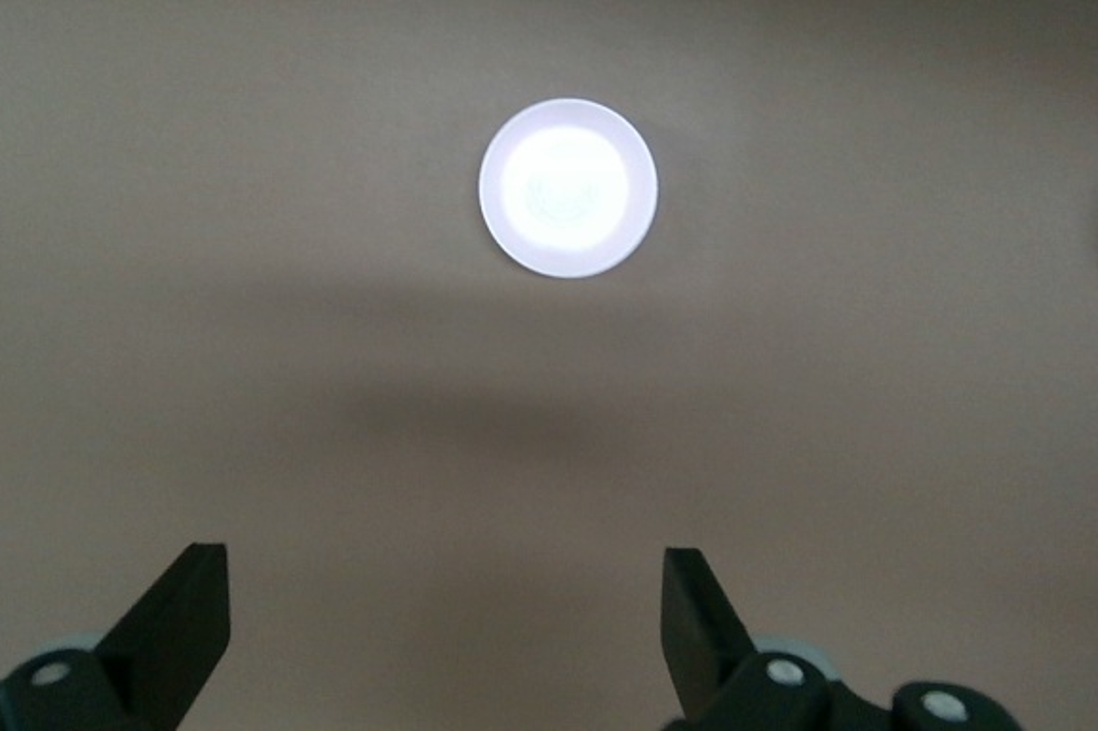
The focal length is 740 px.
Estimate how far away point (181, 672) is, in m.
0.128
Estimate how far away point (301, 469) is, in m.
0.565
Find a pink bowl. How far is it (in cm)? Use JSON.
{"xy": [568, 189], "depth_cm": 53.5}
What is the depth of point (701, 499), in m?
0.561
